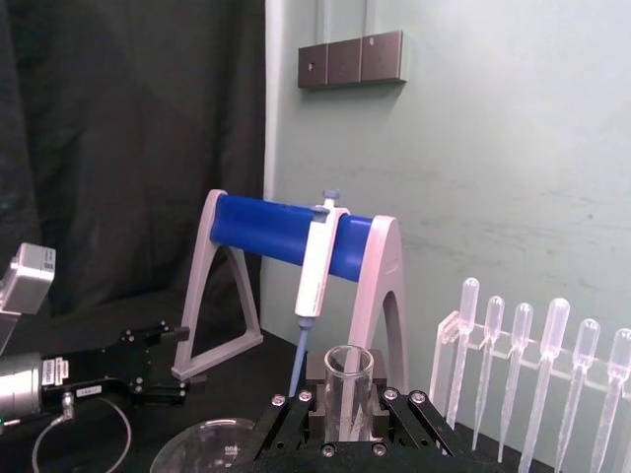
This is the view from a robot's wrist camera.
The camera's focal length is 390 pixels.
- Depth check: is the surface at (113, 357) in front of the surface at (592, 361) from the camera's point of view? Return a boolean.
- False
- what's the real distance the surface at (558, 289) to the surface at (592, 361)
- 16.0 inches.
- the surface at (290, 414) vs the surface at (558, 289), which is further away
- The surface at (558, 289).
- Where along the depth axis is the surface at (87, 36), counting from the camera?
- 26.5 inches.
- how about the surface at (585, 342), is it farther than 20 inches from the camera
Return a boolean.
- False
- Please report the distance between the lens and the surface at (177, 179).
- 33.9 inches.
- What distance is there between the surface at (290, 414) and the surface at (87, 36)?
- 31.0 inches.
